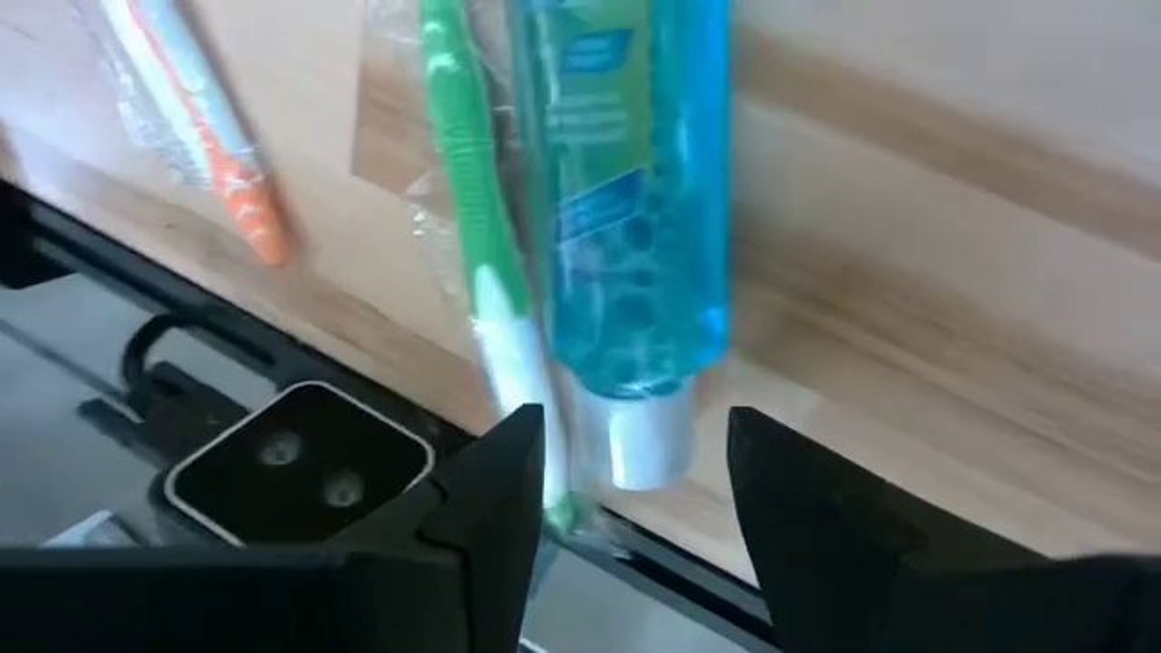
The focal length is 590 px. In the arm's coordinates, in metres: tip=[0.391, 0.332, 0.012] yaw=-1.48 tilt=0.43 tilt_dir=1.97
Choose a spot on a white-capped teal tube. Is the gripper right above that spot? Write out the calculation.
White-capped teal tube: at (623, 60)
Spot straight below the gripper: (637, 428)
Gap right in the picture ~ -0.004 m
Gap up in the picture ~ 0.063 m
Picture right, in the arm's axes = (cos(yaw), sin(yaw)) = (cos(-1.48), sin(-1.48)) = (0.091, -0.996)
Picture up, in the arm's axes = (-sin(yaw), cos(yaw)) = (0.996, 0.091)
Move = gap right * picture right + gap up * picture up = -0.004 * (0.091, -0.996) + 0.063 * (0.996, 0.091) = (0.062, 0.010) m
Goal = tip + move = (0.391, 0.332) + (0.062, 0.010) = (0.453, 0.342) m
Length of the move = sqrt(0.062**2 + 0.010**2) = 0.063 m
Lined up (within 0.02 m)? 0.063 >= 0.02, so no
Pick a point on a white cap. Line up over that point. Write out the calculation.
White cap: at (639, 432)
Spot straight below the gripper: (637, 428)
Gap right in the picture ~ 0.001 m
Gap up in the picture ~ 0.003 m
Picture right, in the arm's axes = (cos(yaw), sin(yaw)) = (cos(-1.48), sin(-1.48)) = (0.091, -0.996)
Picture up, in the arm's axes = (-sin(yaw), cos(yaw)) = (0.996, 0.091)
Move = gap right * picture right + gap up * picture up = 0.001 * (0.091, -0.996) + 0.003 * (0.996, 0.091) = (0.003, -0.001) m
Goal = tip + move = (0.391, 0.332) + (0.003, -0.001) = (0.394, 0.331) m
Length of the move = sqrt(0.003**2 + (-0.001)**2) = 0.003 m
Lined up already (within 0.02 m)? 0.003 < 0.02, so yes
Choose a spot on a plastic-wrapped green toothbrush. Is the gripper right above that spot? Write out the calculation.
Plastic-wrapped green toothbrush: at (458, 106)
Spot straight below the gripper: (637, 428)
Gap right in the picture ~ -0.041 m
Gap up in the picture ~ 0.053 m
Picture right, in the arm's axes = (cos(yaw), sin(yaw)) = (cos(-1.48), sin(-1.48)) = (0.091, -0.996)
Picture up, in the arm's axes = (-sin(yaw), cos(yaw)) = (0.996, 0.091)
Move = gap right * picture right + gap up * picture up = -0.041 * (0.091, -0.996) + 0.053 * (0.996, 0.091) = (0.049, 0.046) m
Goal = tip + move = (0.391, 0.332) + (0.049, 0.046) = (0.440, 0.378) m
Length of the move = sqrt(0.049**2 + 0.046**2) = 0.067 m
Lined up (within 0.02 m)? 0.067 >= 0.02, so no
